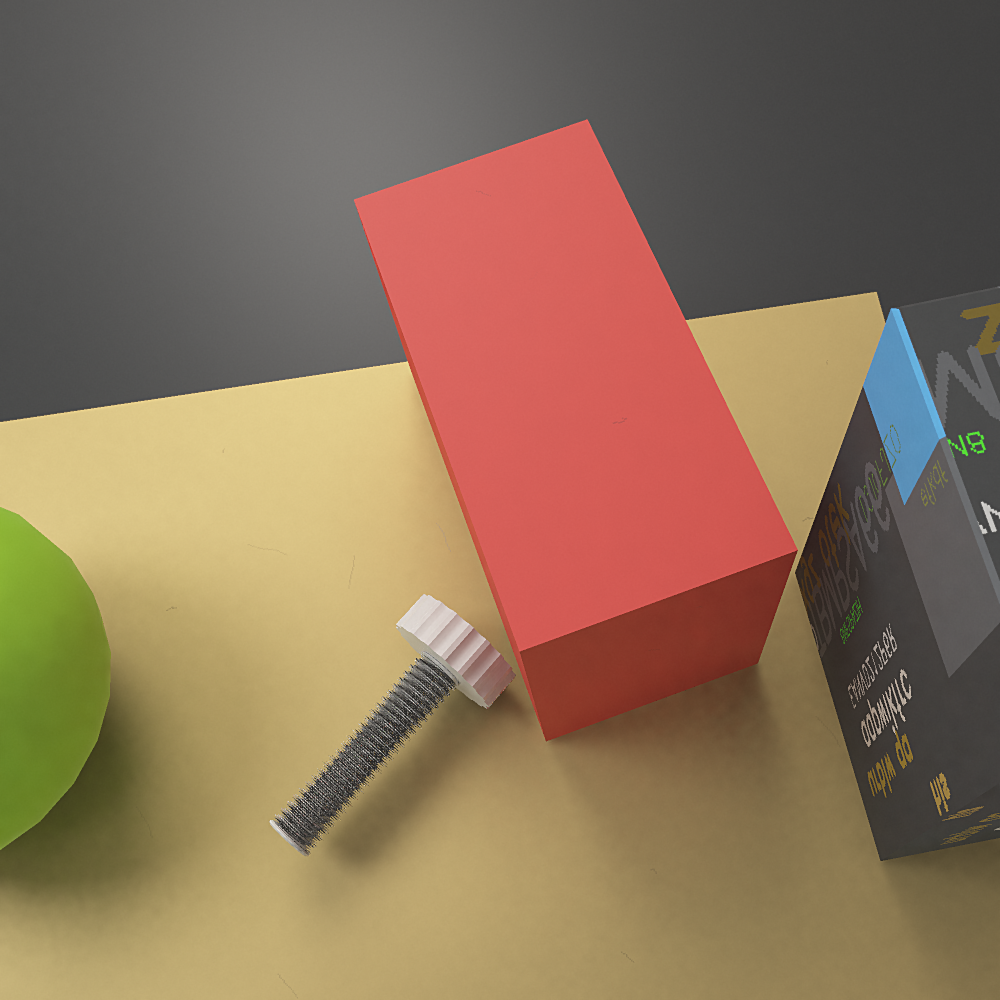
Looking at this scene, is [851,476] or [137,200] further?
[137,200]

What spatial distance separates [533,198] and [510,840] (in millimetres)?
143

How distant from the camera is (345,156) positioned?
0.36m

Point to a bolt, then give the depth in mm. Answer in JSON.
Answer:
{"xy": [411, 700], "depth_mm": 271}

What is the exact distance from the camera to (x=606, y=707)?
27.4 cm

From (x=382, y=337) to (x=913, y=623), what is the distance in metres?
0.18

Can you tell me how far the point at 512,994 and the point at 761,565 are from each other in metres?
0.11

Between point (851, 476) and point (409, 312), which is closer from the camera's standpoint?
point (851, 476)

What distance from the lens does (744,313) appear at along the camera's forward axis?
0.32 metres

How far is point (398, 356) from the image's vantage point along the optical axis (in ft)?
1.08

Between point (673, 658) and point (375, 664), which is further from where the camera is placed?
point (375, 664)

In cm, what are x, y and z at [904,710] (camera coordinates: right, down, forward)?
(7.5, 3.9, 22.2)

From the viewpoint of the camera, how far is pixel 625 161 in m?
0.35

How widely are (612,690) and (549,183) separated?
11.0cm

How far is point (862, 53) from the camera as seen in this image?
0.36 m

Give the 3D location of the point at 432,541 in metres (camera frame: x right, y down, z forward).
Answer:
(-0.017, 0.011, 0.307)

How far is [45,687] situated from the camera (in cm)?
24.4

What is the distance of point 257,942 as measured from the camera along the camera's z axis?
0.27m
